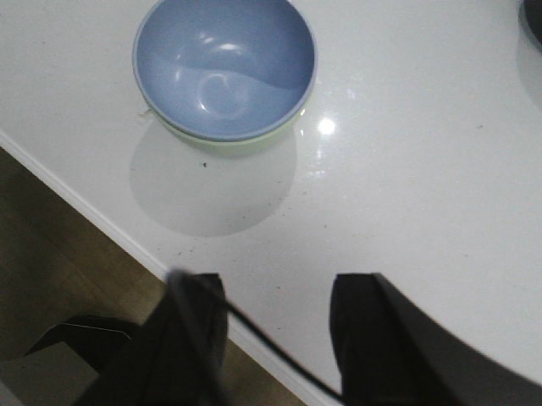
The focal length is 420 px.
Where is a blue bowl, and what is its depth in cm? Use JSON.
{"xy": [224, 68], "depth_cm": 36.8}
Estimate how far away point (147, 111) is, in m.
0.375
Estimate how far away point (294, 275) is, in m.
0.318
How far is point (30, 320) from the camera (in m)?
1.010
